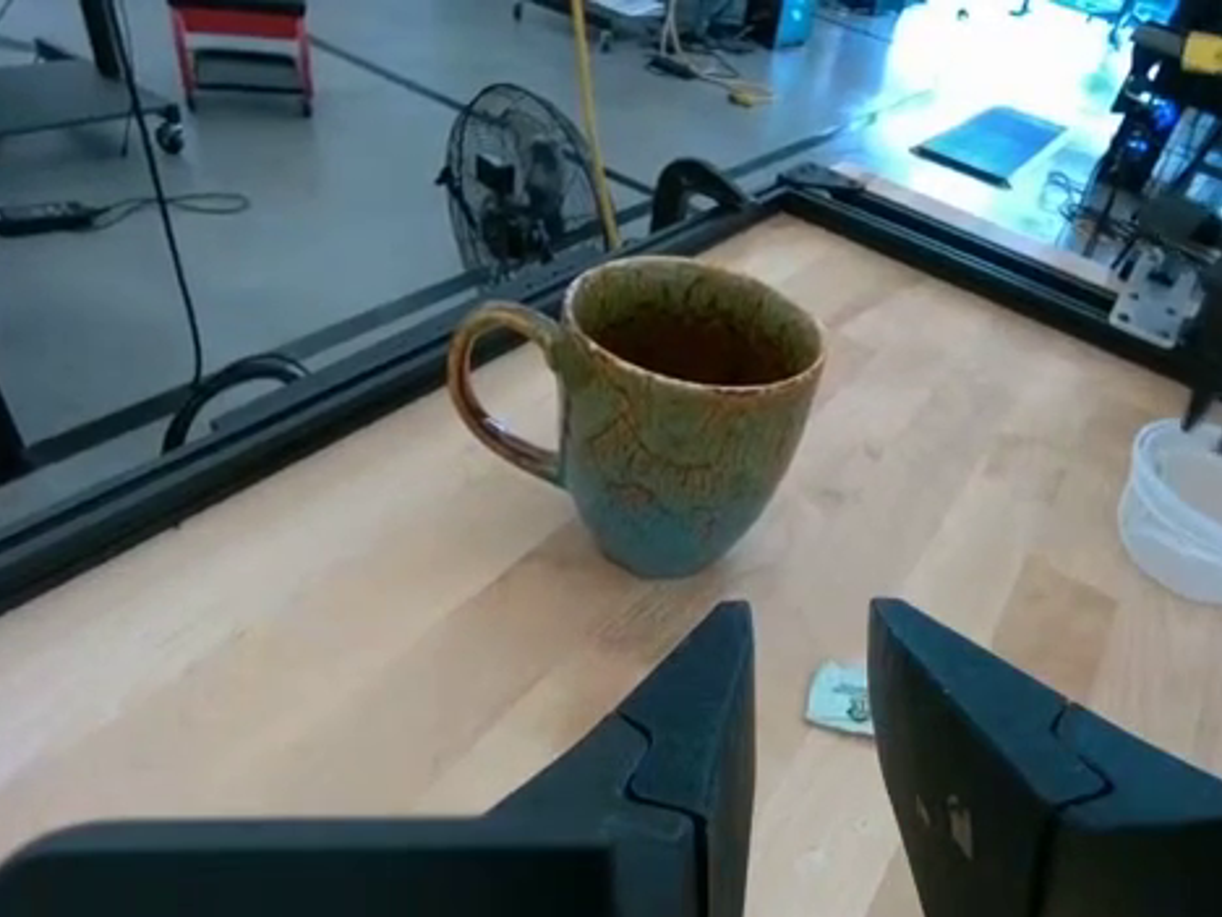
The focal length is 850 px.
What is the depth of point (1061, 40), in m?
4.907
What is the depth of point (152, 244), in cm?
212.6
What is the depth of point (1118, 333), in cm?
64.8
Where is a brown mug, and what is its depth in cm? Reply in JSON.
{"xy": [682, 403], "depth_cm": 29.7}
